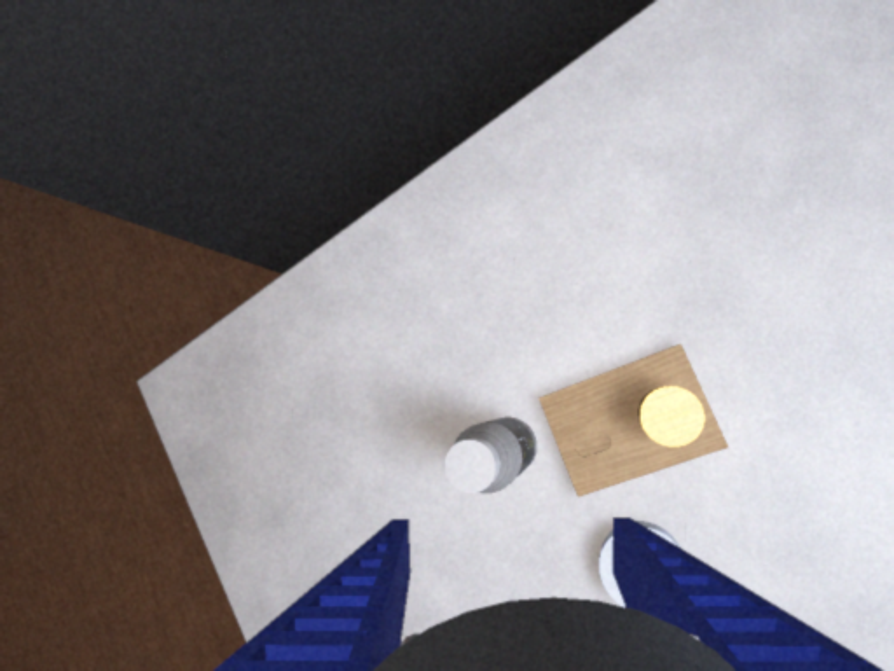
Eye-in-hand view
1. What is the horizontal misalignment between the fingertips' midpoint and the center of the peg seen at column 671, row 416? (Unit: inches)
2.5
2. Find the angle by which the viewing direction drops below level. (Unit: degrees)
72
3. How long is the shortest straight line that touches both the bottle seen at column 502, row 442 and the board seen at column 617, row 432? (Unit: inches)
0.6
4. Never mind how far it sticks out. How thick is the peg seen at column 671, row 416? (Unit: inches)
1.5
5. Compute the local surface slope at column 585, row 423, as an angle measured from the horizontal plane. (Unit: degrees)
1
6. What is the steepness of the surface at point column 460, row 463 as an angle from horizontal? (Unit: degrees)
0
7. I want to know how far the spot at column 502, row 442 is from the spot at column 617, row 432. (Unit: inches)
4.3
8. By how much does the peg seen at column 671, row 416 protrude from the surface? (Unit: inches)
1.3
